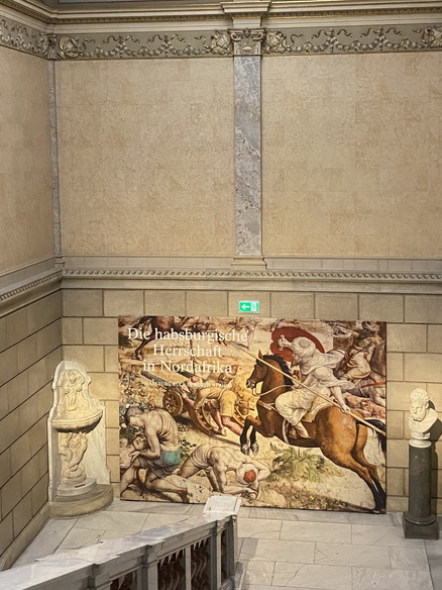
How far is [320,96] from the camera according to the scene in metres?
10.3

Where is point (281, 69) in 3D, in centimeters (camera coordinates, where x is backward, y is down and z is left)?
(-1032, -317, -84)

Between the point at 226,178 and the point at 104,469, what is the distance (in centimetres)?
469

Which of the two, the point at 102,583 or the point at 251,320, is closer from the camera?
the point at 102,583

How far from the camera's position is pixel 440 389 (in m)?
10.6

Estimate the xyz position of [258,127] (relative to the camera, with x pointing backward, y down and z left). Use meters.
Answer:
(-10.41, -2.36, -0.53)

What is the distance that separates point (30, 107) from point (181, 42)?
7.55 feet

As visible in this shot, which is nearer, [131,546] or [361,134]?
[131,546]

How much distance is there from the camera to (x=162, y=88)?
10.5 metres

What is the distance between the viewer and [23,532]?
10.1 m

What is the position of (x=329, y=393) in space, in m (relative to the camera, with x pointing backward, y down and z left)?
(-10.70, 1.37, -1.52)

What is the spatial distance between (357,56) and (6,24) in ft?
15.4

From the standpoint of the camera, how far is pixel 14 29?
9.43 meters

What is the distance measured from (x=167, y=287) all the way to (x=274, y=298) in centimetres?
157

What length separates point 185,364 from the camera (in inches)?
434

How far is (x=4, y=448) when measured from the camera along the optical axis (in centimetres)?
946

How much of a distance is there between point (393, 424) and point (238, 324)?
2.56m

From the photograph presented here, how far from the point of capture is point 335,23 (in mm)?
10097

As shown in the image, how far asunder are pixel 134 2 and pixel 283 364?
5583mm

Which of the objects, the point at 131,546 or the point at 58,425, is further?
the point at 58,425

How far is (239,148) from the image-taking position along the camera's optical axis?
10482 millimetres
